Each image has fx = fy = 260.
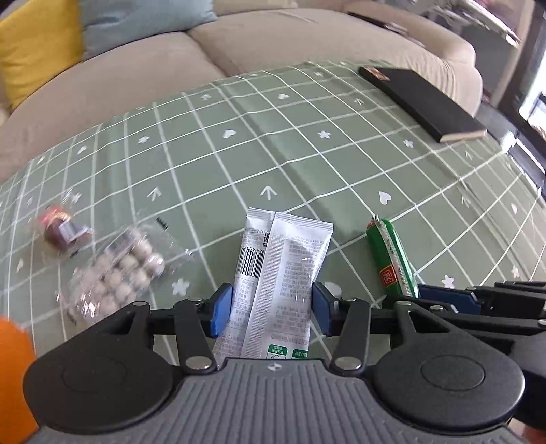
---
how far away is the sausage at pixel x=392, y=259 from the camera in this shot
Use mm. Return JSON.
{"value_mm": 162}
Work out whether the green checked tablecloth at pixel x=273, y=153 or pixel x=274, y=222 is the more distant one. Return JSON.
{"value": "green checked tablecloth at pixel x=273, y=153"}
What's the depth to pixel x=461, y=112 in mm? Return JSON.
{"value_mm": 308}
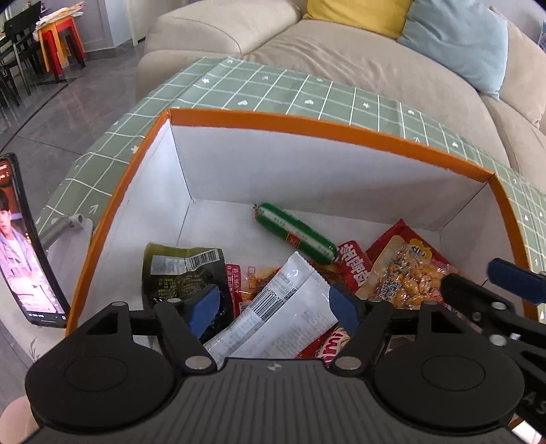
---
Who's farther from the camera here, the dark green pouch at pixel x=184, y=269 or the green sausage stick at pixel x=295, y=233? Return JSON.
{"value": "green sausage stick"}
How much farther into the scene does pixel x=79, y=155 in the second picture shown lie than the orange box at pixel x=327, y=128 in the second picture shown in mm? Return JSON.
{"value_mm": 722}
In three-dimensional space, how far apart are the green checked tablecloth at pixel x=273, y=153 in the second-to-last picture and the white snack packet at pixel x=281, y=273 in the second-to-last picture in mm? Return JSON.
{"value_mm": 141}
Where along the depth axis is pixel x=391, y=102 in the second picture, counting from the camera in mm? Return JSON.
{"value_mm": 409}
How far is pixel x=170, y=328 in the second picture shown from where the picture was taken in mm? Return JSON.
{"value_mm": 75}
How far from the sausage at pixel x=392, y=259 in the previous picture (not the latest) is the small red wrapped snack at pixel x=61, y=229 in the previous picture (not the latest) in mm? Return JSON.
{"value_mm": 267}
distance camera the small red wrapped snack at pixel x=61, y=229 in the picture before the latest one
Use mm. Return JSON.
{"value_mm": 163}
